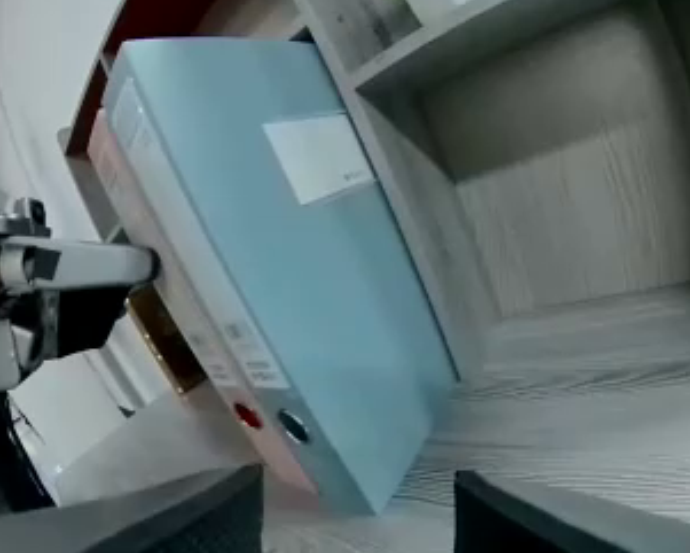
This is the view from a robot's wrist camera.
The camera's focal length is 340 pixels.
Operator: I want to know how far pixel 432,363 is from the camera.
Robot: 27.6 cm
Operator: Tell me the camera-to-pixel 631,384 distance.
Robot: 19.5 cm
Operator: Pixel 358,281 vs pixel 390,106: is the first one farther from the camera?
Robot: No
